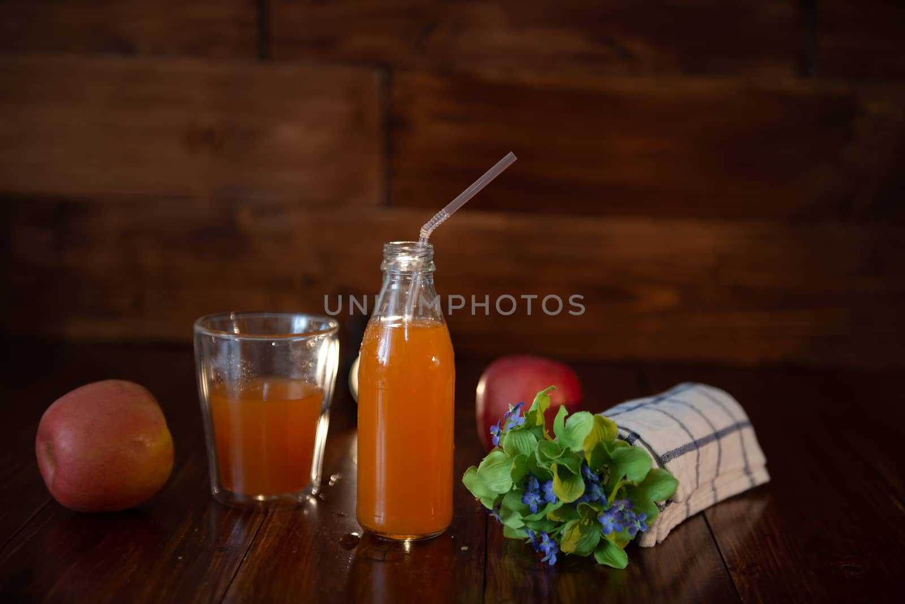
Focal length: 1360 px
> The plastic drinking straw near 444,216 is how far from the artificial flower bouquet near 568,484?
about 6.3 inches
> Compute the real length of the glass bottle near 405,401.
about 6.5 inches
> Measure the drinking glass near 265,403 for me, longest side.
about 4.6 inches
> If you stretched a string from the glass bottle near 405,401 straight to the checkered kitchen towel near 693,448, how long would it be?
about 7.4 inches
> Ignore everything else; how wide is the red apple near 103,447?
about 3.0 inches
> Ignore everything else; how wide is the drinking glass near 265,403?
about 3.0 inches
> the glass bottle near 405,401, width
about 2.0 inches
